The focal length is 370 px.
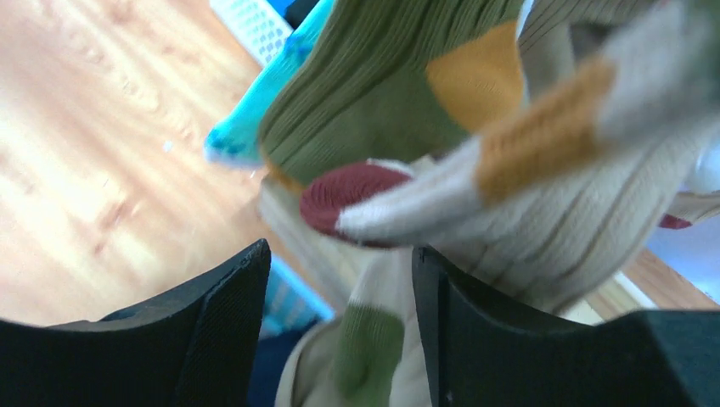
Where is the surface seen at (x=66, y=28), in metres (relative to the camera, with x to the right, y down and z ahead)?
(-0.302, -0.180, 0.376)

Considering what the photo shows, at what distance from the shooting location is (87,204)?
29.3 cm

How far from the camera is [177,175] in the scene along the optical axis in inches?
12.94

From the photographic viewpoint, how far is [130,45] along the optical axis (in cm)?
38.9

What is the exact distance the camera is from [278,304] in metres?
0.245

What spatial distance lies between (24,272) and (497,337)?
0.328 meters

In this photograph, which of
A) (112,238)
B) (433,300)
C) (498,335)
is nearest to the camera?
(498,335)

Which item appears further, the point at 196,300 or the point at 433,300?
the point at 433,300

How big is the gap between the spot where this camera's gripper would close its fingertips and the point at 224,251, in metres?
0.190

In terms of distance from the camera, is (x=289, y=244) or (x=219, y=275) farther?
(x=289, y=244)

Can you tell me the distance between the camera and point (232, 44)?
433 mm

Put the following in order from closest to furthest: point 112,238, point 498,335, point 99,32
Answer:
point 498,335, point 112,238, point 99,32

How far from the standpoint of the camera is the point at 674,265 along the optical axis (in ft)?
1.519

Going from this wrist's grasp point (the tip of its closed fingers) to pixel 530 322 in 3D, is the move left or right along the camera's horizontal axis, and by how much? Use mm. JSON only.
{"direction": "right", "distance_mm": 39}

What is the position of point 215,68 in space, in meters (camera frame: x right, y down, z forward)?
(-0.158, -0.149, 0.407)

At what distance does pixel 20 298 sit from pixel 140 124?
17.2 centimetres

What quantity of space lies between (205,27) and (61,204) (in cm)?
26.4

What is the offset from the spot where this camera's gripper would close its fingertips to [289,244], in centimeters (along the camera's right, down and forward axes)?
(-5.2, 1.8, 16.7)

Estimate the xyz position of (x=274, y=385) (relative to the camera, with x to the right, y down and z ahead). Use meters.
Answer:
(-0.044, 0.099, 0.195)

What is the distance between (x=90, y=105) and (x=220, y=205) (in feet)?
0.524

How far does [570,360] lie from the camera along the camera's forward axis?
1.81 inches

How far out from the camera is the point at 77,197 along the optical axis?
0.966ft

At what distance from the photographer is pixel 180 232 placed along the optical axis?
303 millimetres

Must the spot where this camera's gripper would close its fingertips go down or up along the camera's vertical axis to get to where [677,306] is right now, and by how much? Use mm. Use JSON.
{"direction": "down", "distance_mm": 106}

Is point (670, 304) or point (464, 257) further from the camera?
point (670, 304)

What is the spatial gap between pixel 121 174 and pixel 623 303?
499 millimetres

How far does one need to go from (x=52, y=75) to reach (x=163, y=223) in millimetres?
193
